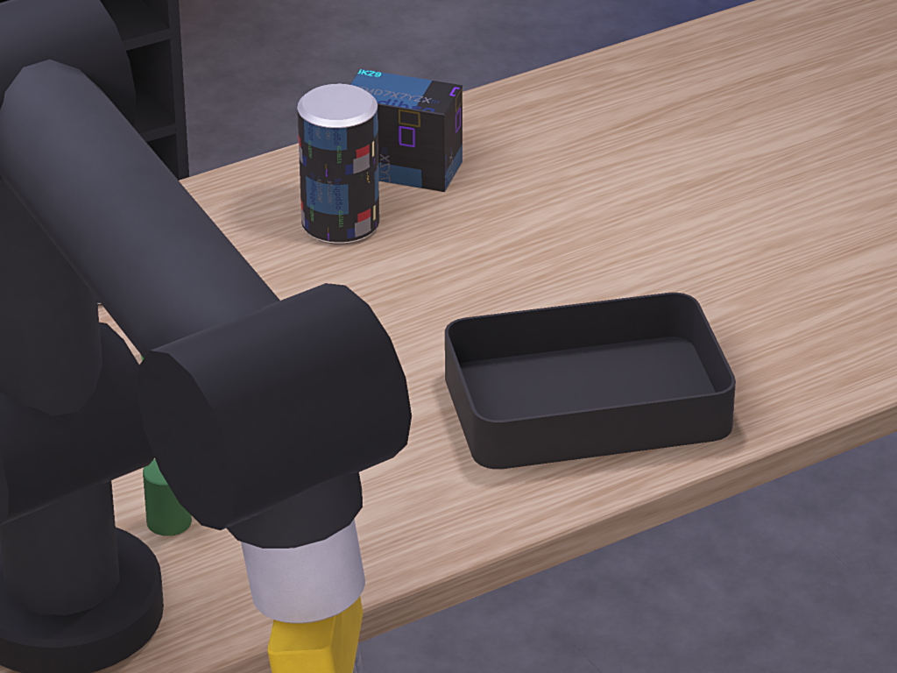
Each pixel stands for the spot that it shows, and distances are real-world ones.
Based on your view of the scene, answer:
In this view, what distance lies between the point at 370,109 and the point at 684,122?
0.349 metres

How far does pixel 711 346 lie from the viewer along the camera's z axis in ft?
7.851

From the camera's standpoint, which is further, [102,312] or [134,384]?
[102,312]

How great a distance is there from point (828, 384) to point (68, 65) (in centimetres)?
77.0

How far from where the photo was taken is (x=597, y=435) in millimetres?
2325

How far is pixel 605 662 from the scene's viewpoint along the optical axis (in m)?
3.331

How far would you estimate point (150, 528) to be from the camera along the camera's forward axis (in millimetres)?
2264

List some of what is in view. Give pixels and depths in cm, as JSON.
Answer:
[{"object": "box", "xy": [416, 129], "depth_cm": 261.1}, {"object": "tray", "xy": [588, 380], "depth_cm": 241.2}]

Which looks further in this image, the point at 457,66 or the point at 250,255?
the point at 457,66

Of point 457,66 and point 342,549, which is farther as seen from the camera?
point 457,66

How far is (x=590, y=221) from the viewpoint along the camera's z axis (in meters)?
2.603

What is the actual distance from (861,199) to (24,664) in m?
0.890

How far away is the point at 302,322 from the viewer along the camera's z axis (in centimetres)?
169.5

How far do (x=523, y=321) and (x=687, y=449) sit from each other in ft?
0.577

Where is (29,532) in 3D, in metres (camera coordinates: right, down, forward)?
(-0.286, 0.134, 2.094)

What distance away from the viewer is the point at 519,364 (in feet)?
7.973

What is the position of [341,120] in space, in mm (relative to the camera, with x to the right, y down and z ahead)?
(-88, -176, 2504)

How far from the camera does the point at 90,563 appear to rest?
83.46 inches
